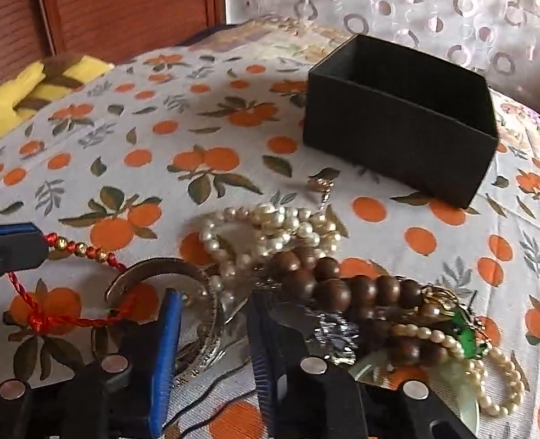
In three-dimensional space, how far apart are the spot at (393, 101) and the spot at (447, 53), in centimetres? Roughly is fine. Around 198 centimetres, point to point.
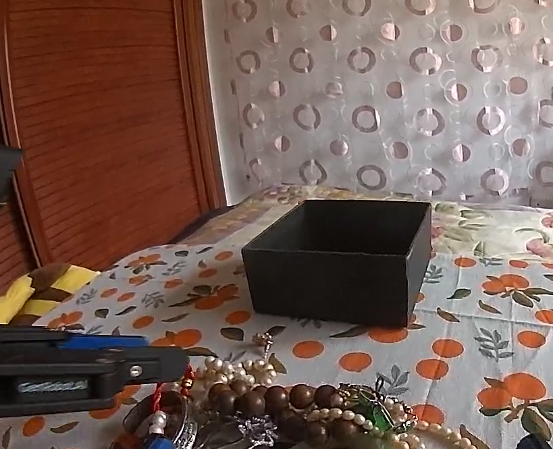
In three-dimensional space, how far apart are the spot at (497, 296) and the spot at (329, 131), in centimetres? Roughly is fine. Around 201 centimetres, point to point.
